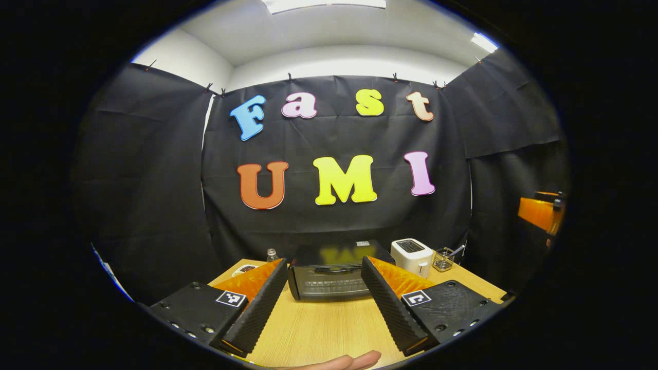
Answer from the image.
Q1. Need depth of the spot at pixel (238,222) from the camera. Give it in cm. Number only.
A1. 87.0

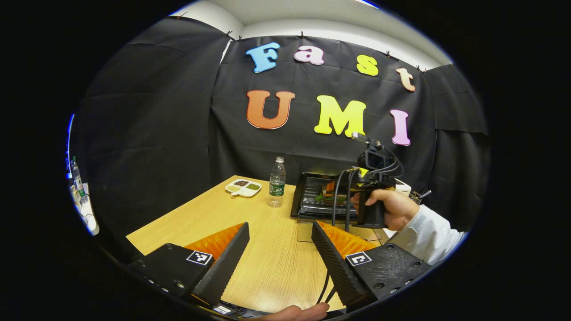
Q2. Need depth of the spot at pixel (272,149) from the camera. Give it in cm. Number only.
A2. 89.2

